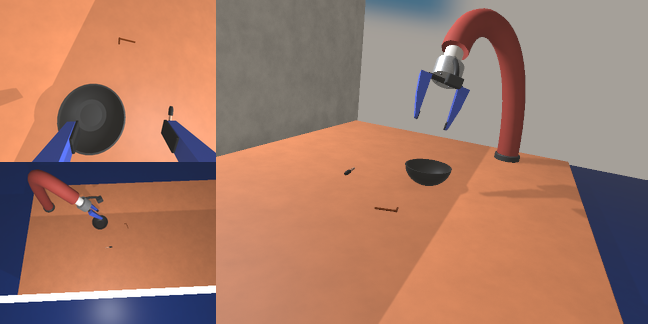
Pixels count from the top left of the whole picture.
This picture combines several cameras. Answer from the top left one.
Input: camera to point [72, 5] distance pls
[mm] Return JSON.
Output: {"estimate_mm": 277}
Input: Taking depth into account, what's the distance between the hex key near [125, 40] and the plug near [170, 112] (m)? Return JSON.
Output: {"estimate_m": 0.218}
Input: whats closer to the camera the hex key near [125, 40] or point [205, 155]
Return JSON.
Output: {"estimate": "point [205, 155]"}
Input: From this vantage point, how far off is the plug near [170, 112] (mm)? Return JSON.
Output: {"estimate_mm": 278}
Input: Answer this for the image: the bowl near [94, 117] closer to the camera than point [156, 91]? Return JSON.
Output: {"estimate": true}
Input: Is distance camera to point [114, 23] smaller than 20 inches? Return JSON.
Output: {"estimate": true}
